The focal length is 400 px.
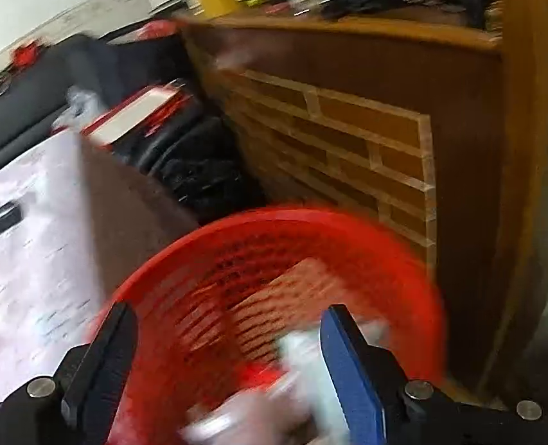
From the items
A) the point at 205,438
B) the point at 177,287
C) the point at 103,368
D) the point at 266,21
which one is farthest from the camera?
the point at 266,21

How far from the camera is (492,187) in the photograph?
384mm

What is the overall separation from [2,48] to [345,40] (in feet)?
5.453

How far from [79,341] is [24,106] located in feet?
4.691

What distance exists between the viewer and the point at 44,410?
6.3cm

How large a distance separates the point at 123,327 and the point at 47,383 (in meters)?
0.031

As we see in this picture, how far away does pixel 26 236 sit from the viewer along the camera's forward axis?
17.37 inches

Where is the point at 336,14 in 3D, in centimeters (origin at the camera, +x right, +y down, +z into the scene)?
(7.7, -23.5, 40.3)

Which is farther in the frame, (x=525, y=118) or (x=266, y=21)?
(x=266, y=21)

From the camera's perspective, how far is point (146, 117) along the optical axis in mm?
1110

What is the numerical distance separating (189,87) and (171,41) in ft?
0.597

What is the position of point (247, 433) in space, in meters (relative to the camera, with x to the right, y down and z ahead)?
(-0.012, 0.117, 0.197)

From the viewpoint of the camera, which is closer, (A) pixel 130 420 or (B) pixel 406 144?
(A) pixel 130 420

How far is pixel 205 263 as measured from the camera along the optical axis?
285mm

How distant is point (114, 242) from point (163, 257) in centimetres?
20.4

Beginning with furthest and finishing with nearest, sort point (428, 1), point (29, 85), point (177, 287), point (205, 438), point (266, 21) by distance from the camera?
1. point (29, 85)
2. point (266, 21)
3. point (428, 1)
4. point (177, 287)
5. point (205, 438)

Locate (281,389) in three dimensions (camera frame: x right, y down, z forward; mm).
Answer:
(6, 104, 231)

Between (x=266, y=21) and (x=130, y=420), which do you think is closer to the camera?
(x=130, y=420)

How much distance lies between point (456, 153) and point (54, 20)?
1.721 metres

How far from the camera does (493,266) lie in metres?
0.447

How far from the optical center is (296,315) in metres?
0.289

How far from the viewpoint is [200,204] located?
3.479 ft

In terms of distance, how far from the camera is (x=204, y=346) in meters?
0.287
